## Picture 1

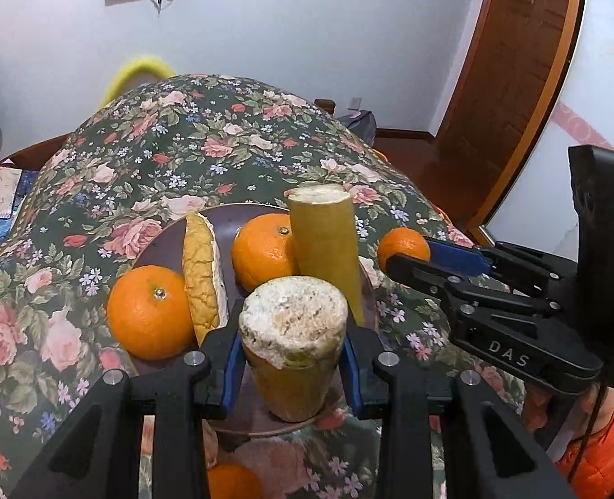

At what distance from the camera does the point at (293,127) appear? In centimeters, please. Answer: 44.6 cm.
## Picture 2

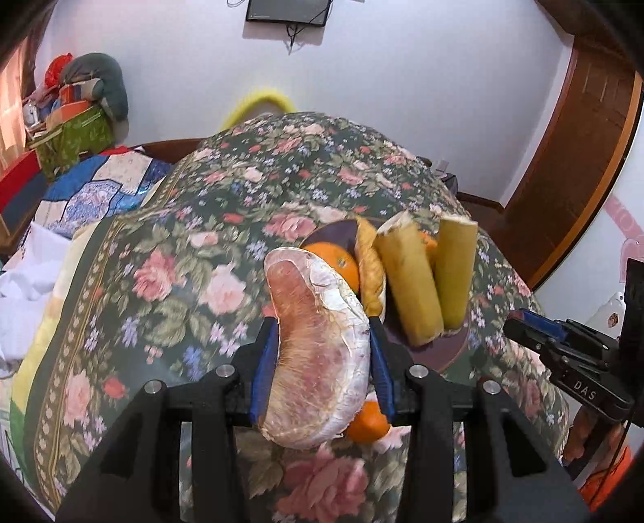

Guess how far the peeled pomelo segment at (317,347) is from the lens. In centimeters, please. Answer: 10.2 cm.
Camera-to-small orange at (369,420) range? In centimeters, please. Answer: 13.7 cm.
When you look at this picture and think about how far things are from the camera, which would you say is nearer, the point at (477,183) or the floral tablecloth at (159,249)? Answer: The floral tablecloth at (159,249).
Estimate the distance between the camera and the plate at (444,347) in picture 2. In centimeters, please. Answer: 20.6 cm.
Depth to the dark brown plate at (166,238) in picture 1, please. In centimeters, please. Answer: 20.9 cm.
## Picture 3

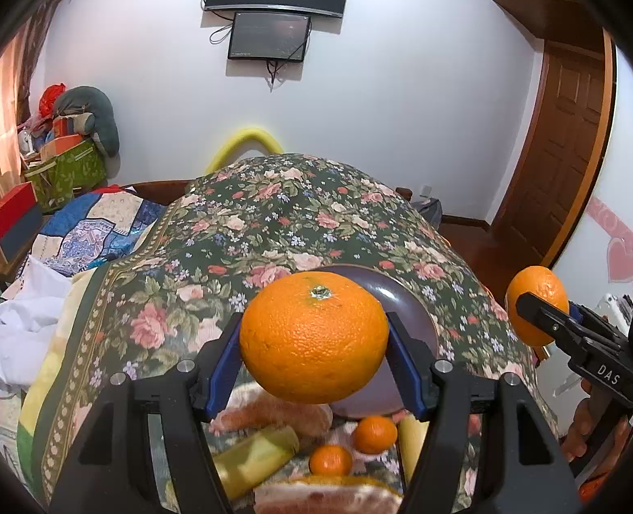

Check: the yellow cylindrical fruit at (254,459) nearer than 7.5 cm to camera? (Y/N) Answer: N.
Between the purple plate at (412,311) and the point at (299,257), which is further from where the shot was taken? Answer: The point at (299,257).
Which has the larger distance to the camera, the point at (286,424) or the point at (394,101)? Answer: The point at (394,101).
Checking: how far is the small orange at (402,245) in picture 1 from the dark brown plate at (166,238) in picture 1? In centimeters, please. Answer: 18.1 cm.
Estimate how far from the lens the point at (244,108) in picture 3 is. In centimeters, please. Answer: 115.3 cm.
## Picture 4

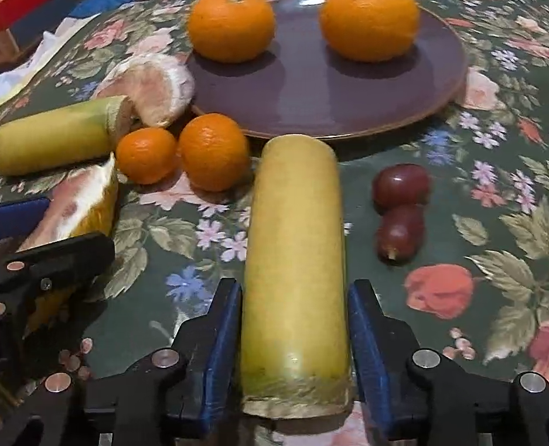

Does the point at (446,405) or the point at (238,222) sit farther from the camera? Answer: The point at (238,222).
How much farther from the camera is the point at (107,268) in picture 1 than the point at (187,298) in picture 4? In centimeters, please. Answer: 5.6 cm.
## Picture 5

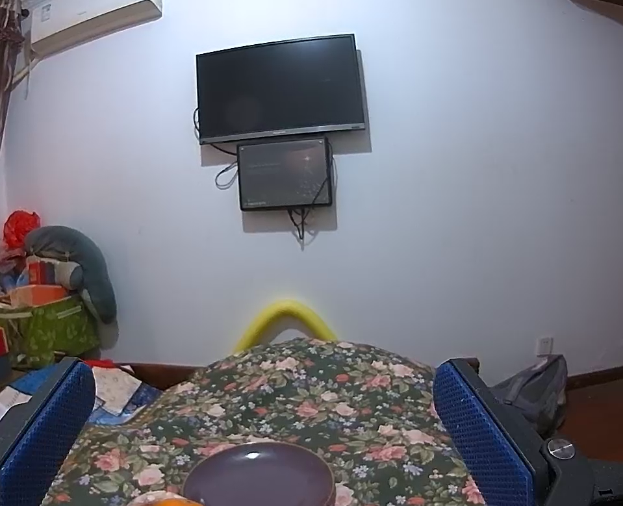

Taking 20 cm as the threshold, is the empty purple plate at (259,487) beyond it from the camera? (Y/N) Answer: Y.
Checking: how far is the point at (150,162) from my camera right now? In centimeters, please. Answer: 176.9 cm.
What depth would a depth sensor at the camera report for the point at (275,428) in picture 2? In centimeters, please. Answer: 8.9 cm.
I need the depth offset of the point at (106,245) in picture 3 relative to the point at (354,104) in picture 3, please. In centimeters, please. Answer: -68.6 cm.
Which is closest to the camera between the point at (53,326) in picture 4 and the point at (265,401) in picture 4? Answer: The point at (265,401) in picture 4.
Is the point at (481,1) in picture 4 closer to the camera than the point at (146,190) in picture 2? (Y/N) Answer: Y.
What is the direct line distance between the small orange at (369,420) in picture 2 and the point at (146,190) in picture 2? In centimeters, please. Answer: 82.6 cm.
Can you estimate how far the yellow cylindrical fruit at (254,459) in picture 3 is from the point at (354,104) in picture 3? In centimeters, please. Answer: 153.1 cm.
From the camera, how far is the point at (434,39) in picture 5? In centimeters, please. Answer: 157.9 cm.
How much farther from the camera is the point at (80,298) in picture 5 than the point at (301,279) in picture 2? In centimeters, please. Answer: 159.6 cm.
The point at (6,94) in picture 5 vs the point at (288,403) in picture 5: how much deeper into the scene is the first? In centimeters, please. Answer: 99.9 cm.
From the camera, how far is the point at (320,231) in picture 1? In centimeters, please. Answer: 14.3 cm.
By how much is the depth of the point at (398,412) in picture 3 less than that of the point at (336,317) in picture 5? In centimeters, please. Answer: 156.2 cm.
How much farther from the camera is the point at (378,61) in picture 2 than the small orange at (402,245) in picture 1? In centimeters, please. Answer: 85.7 cm.
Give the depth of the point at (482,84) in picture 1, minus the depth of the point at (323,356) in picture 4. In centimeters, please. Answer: 132.6 cm.
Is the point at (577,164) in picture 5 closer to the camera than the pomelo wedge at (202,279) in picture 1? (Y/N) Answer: N.
